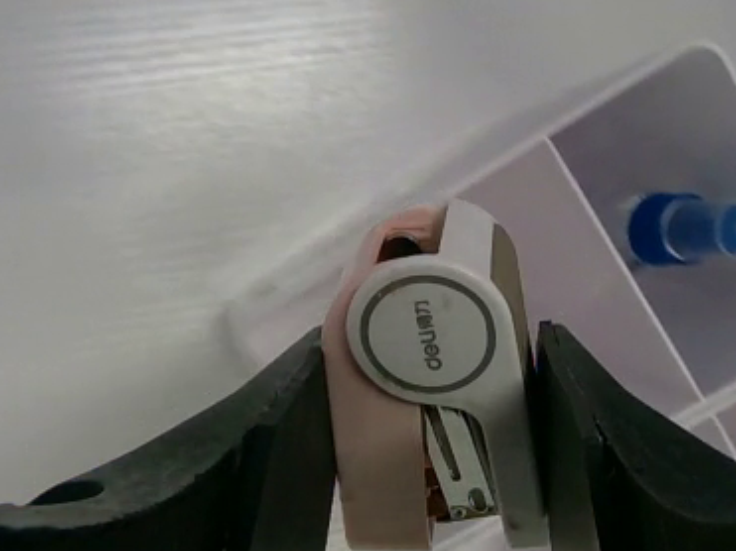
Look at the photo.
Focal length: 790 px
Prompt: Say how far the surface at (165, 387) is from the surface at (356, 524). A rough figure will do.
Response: Approximately 18 centimeters

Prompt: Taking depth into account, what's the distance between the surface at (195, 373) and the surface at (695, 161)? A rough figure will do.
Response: Approximately 19 centimeters

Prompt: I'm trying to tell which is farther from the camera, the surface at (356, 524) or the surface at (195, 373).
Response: The surface at (195, 373)

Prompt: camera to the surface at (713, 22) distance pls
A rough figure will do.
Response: Approximately 35 centimeters

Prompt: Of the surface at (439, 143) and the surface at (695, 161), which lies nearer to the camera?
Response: The surface at (695, 161)

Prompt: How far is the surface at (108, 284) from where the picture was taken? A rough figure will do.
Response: Approximately 29 centimeters

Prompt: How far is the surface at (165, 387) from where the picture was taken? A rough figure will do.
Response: Approximately 30 centimeters

